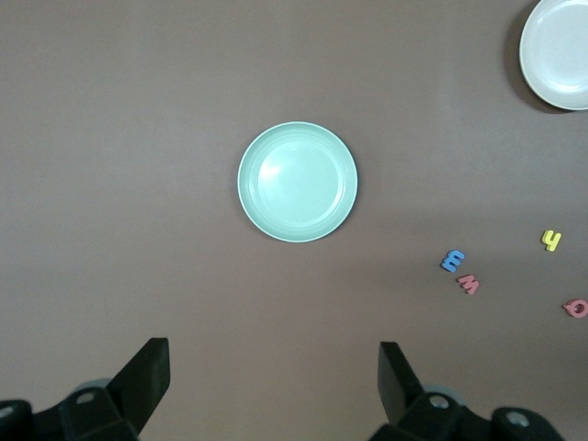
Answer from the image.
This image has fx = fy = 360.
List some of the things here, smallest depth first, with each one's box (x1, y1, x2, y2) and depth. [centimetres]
- white plate: [520, 0, 588, 110]; 57.4 cm
- mint green plate: [238, 121, 357, 243]; 61.1 cm
- yellow letter: [542, 230, 561, 252]; 61.6 cm
- blue letter: [441, 250, 465, 273]; 62.3 cm
- pink letter: [457, 275, 479, 295]; 62.9 cm

